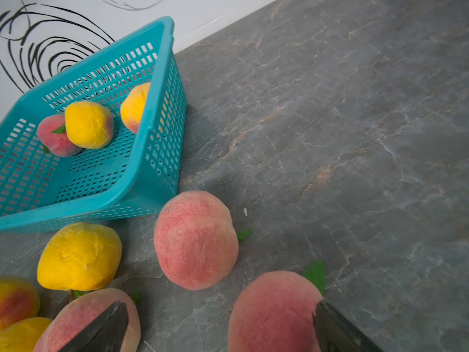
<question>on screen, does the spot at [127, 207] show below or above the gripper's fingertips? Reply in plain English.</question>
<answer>In the shot, the spot at [127, 207] is above the gripper's fingertips.</answer>
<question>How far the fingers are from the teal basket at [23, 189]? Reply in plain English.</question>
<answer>It's 0.428 m.</answer>
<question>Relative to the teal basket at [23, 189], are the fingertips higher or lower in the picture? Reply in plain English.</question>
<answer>The fingertips are lower in the picture.</answer>
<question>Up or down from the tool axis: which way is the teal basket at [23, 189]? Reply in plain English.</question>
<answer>Move the gripper down.</answer>
